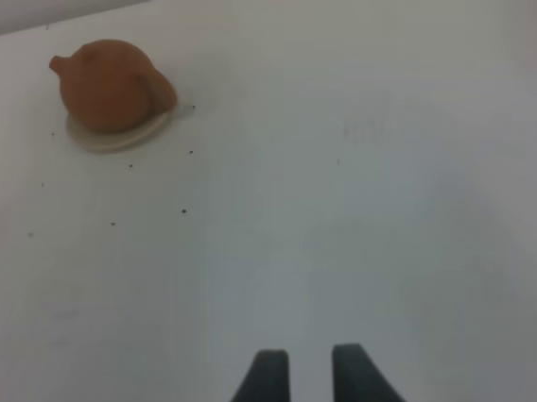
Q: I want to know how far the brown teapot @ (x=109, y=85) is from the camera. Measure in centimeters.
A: The brown teapot @ (x=109, y=85) has a depth from the camera of 50.4 cm.
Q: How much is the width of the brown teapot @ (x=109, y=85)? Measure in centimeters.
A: The brown teapot @ (x=109, y=85) is approximately 8.6 cm in width.
